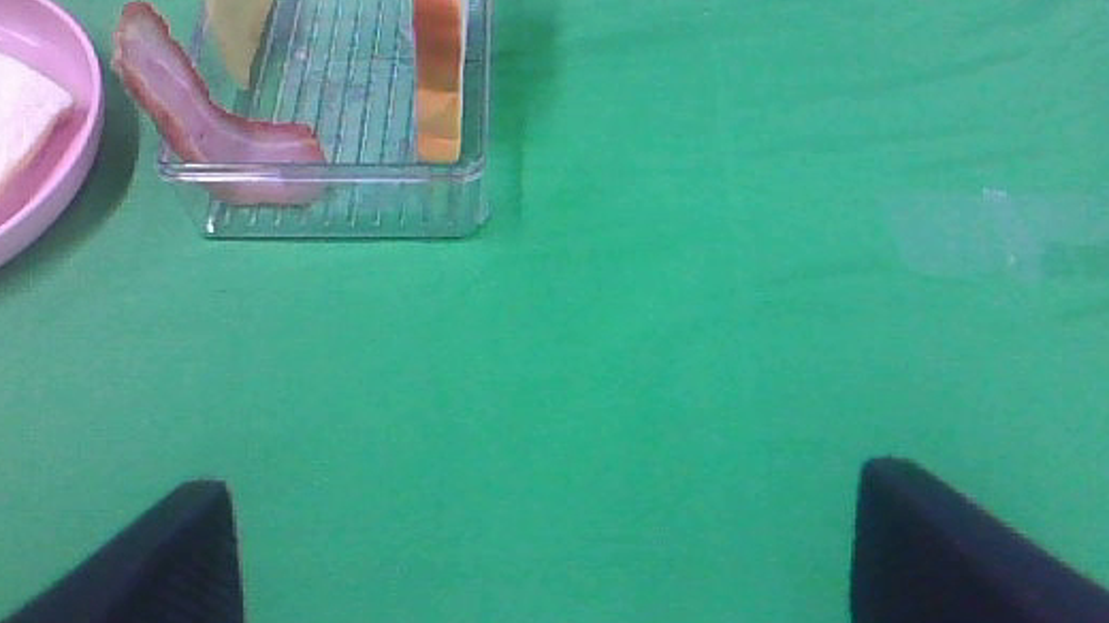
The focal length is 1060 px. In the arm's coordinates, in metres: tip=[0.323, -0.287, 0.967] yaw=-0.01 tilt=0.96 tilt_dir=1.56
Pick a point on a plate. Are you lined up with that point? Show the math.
Plate: at (75, 146)
Going straight down, the gripper lands: below the picture
Error right in the picture ~ -0.187 m
Error up in the picture ~ 0.259 m
Picture right, in the arm's axes = (cos(yaw), sin(yaw)) = (cos(-0.01), sin(-0.01)) = (1.000, -0.010)
Picture up, in the arm's axes = (-sin(yaw), cos(yaw)) = (0.010, 1.000)
Move = error right * picture right + error up * picture up = -0.187 * (1.000, -0.010) + 0.259 * (0.010, 1.000) = (-0.184, 0.261) m
Target = tip + move = (0.323, -0.287) + (-0.184, 0.261) = (0.139, -0.026) m
Length of the move = sqrt((-0.184)**2 + 0.261**2) = 0.319 m
Lined up (within 0.02 m)? 0.319 >= 0.02, so no
